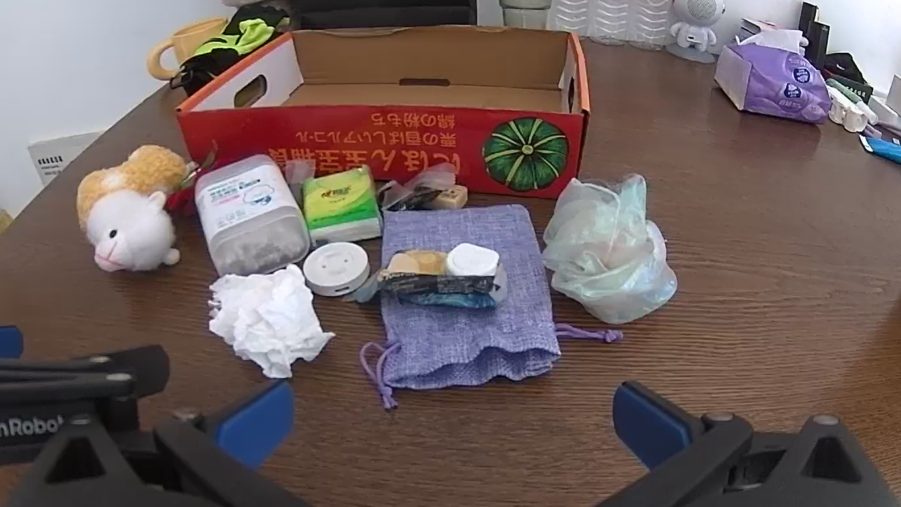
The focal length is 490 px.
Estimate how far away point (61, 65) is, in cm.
80.8
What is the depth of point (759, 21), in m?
0.620
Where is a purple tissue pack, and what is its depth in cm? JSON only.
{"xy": [774, 86], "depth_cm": 46.1}
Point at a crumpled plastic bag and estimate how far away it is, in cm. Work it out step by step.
Location: (612, 251)
Endpoints: (581, 181), (627, 322)
Span in pixels = √((627 - 581)² + (322 - 181)²) = 148 px
Real span ≈ 8.0 cm
Depth = focal length · real span / span in pixels = 490 · 8.0 / 148 = 26.5 cm
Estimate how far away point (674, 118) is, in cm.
47.1
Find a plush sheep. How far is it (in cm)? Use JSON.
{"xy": [127, 215], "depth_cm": 28.0}
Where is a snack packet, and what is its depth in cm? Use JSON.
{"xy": [434, 277], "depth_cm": 25.8}
